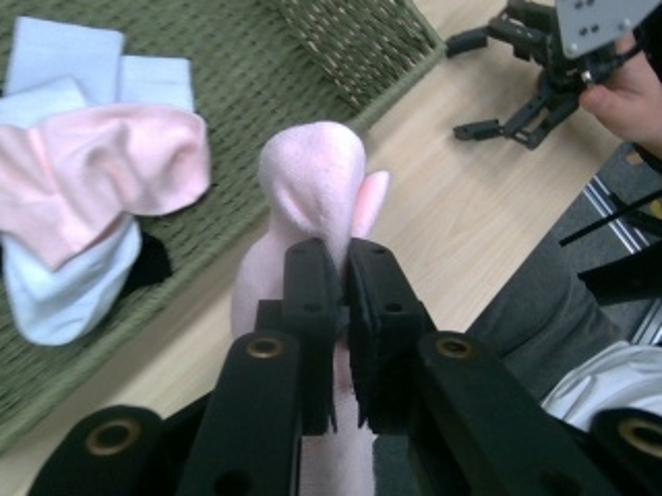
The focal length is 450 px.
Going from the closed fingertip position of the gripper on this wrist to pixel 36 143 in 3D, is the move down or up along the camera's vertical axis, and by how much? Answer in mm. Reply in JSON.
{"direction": "up", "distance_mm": 73}

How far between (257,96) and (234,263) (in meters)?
0.137

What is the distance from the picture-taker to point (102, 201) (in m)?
0.265

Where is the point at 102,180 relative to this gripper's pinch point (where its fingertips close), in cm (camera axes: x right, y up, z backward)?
(-14.2, 4.9, -15.4)

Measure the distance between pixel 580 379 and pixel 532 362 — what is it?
0.050m

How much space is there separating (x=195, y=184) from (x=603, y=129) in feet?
1.478

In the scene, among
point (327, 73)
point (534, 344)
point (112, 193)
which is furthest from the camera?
point (534, 344)

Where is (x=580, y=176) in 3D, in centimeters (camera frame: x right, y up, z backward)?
(26.0, 7.5, -49.3)

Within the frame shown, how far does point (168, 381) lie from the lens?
1.016ft

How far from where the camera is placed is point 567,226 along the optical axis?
136.0 centimetres

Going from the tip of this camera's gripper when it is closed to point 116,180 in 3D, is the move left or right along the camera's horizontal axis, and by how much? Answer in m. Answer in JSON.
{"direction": "left", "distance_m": 0.136}

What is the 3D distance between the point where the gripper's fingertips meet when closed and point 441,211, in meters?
0.324

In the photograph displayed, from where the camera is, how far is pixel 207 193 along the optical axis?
33.2cm

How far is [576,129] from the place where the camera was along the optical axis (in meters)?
0.500

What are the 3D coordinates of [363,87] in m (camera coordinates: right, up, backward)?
(0.025, 0.128, -0.363)

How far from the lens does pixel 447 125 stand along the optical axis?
1.426 ft

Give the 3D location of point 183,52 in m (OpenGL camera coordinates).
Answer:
(-0.115, 0.152, -0.340)

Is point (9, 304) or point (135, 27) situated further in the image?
point (135, 27)

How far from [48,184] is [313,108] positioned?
0.691ft

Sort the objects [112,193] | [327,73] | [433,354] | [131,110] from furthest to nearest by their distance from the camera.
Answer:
[327,73] > [131,110] > [112,193] > [433,354]

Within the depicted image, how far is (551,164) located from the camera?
18.87 inches

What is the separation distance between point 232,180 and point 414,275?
0.176 m

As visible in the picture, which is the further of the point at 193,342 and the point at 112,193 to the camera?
the point at 193,342

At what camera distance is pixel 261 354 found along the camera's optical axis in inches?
2.69

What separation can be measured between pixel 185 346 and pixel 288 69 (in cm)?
23.8

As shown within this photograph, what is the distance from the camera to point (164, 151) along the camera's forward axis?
30.0 cm

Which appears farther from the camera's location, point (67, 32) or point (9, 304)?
point (67, 32)
